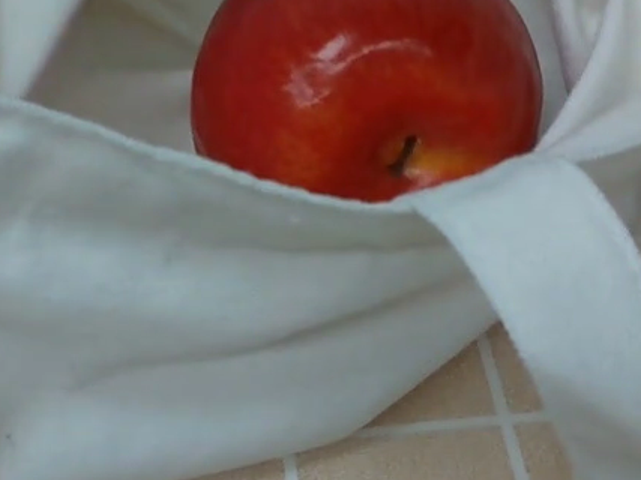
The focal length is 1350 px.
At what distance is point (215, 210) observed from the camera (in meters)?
0.228

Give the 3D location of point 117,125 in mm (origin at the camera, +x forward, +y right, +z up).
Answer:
(350, -53, 30)

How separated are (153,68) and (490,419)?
0.461 ft

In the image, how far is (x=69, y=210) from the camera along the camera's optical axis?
0.760ft

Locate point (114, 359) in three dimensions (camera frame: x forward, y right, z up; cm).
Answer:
(25.8, -4.0, -2.3)

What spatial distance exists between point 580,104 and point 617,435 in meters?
0.096

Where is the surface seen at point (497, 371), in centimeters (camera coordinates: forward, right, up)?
(30.7, 3.9, -2.9)

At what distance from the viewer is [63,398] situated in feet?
0.870

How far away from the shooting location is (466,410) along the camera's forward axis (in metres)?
0.299

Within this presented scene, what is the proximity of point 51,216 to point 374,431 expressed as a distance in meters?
0.096

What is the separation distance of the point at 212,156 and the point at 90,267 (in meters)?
0.078

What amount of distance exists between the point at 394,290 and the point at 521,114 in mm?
72

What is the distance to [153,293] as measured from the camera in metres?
0.243

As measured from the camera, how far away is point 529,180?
0.218m

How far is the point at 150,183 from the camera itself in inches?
8.78

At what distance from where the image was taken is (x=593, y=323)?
21.0 centimetres

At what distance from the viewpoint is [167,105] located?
35.7 cm
